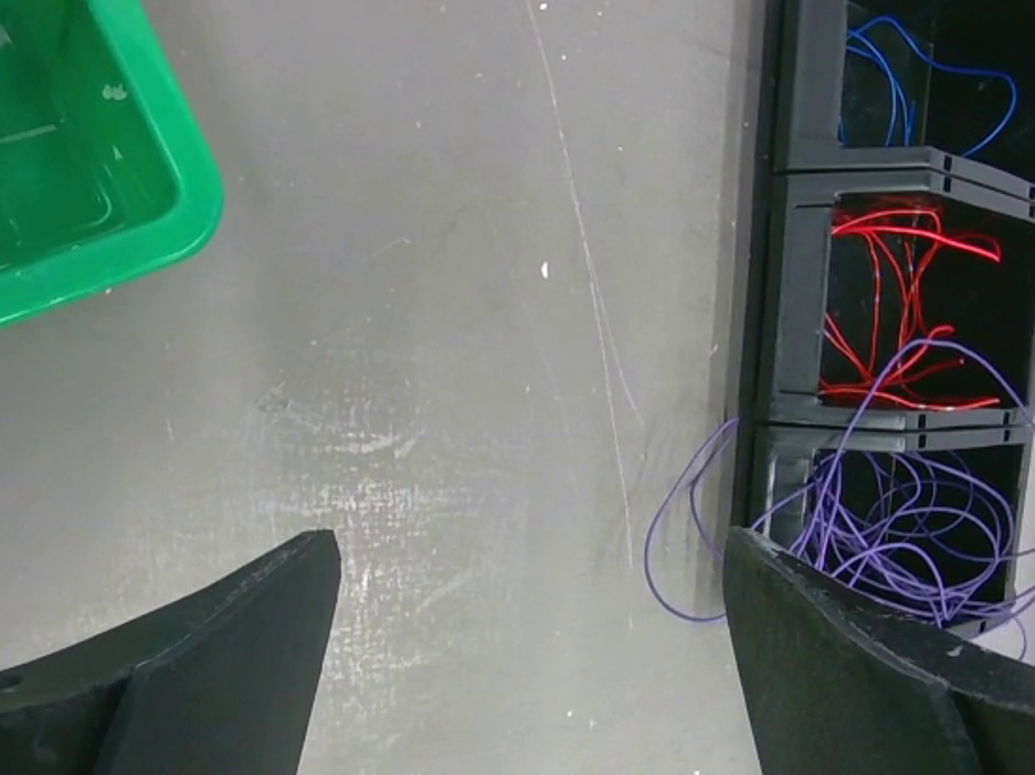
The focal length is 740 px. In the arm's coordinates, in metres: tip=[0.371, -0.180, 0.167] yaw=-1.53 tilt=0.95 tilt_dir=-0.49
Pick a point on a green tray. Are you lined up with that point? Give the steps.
Green tray: pixel (65, 178)
Going straight down, the gripper lands at: (299, 477)
Error right in the image ≈ -0.070 m
Error up in the image ≈ 0.097 m
Image right, in the arm's axes = (cos(yaw), sin(yaw)) = (cos(-1.53), sin(-1.53)) = (0.041, -0.999)
Image up, in the arm's axes = (-sin(yaw), cos(yaw)) = (0.999, 0.041)
Move = error right × image right + error up × image up = -0.070 × (0.041, -0.999) + 0.097 × (0.999, 0.041) = (0.094, 0.074) m
Goal = tip + move = (0.371, -0.180) + (0.094, 0.074) = (0.465, -0.106) m
Length of the move = √(0.094² + 0.074²) = 0.120 m
Lined up (within 0.02 m)? 0.120 ≥ 0.02, so no
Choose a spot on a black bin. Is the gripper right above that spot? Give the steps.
Black bin: pixel (864, 104)
Going straight down, the gripper lands at: (299, 477)
Error right in the image ≈ 0.327 m
Error up in the image ≈ 0.193 m
Image right, in the arm's axes = (cos(yaw), sin(yaw)) = (cos(-1.53), sin(-1.53)) = (0.041, -0.999)
Image up, in the arm's axes = (-sin(yaw), cos(yaw)) = (0.999, 0.041)
Move = error right × image right + error up × image up = 0.327 × (0.041, -0.999) + 0.193 × (0.999, 0.041) = (0.206, -0.319) m
Goal = tip + move = (0.371, -0.180) + (0.206, -0.319) = (0.577, -0.499) m
Length of the move = √(0.206² + (-0.319)²) = 0.380 m
Lined up (within 0.02 m)? 0.380 ≥ 0.02, so no
